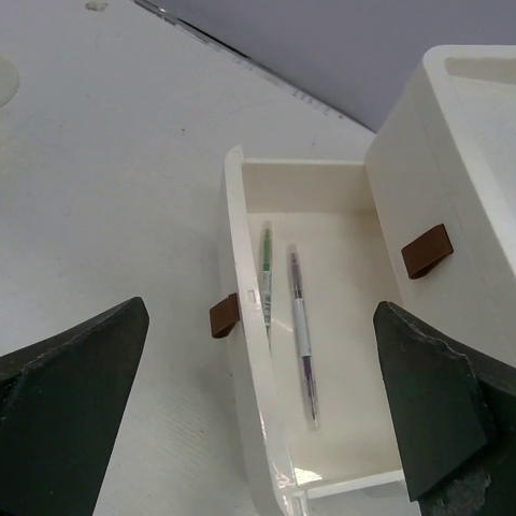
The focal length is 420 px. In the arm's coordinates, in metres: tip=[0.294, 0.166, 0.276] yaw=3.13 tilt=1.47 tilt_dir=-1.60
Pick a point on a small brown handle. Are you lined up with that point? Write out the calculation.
Small brown handle: at (431, 247)
Where the gripper would land if lowered straight down: (202, 442)
Offset right in the image ≈ 0.113 m
Offset up in the image ≈ 0.081 m
Image right, in the arm's axes = (cos(yaw), sin(yaw)) = (cos(3.13), sin(3.13)) = (-1.000, 0.012)
Image up, in the arm's axes = (-sin(yaw), cos(yaw)) = (-0.012, -1.000)
Move = offset right × image right + offset up × image up = 0.113 × (-1.000, 0.012) + 0.081 × (-0.012, -1.000) = (-0.114, -0.080) m
Goal = tip + move = (0.294, 0.166) + (-0.114, -0.080) = (0.180, 0.086) m
Length of the move = √((-0.114)² + (-0.080)²) = 0.139 m
Lined up (within 0.02 m)? 0.139 ≥ 0.02, so no
